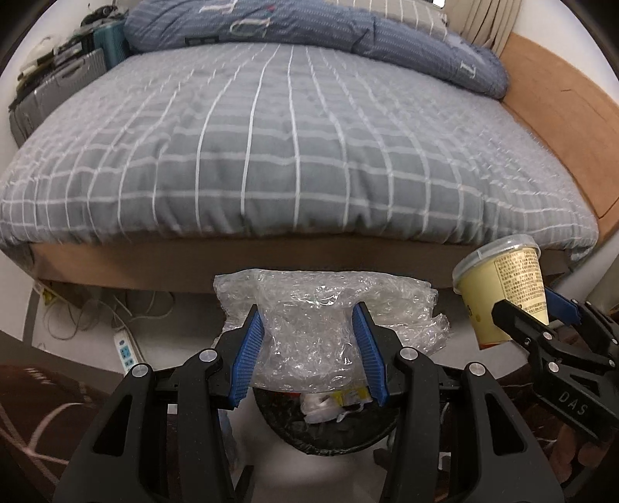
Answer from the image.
larger camera distance the white power strip at (x=126, y=350) or the bed at (x=294, y=155) ... The white power strip
the spot at (x=344, y=170) distance from viewpoint ... 0.218 m
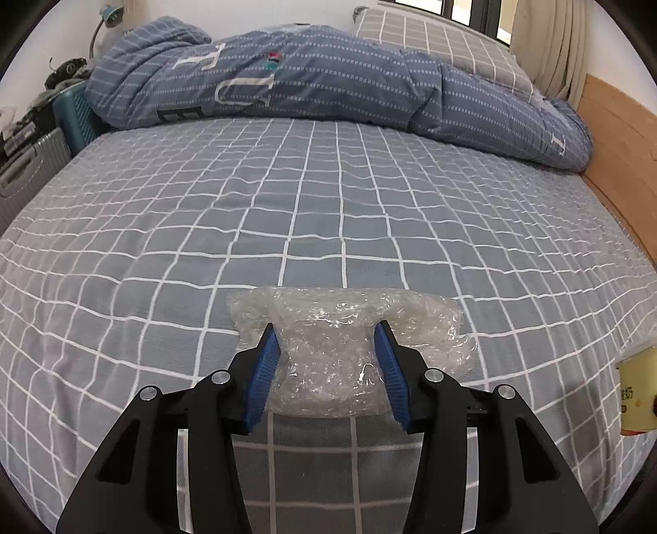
larger camera distance the spot at (x=327, y=174) or the bubble wrap at (x=345, y=329) ... The spot at (x=327, y=174)
the bed at (x=329, y=206) distance from viewpoint ... 0.276 m
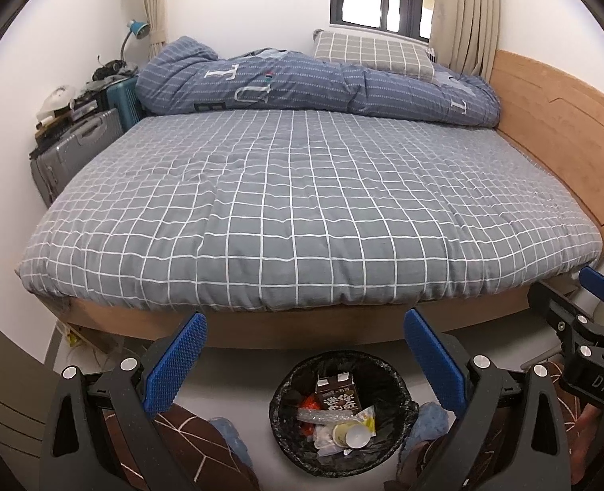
larger camera distance the bed at (x=306, y=207) or the spot at (x=162, y=109) ... The spot at (x=162, y=109)
the spot at (x=346, y=172) distance from viewpoint ... 0.507 m
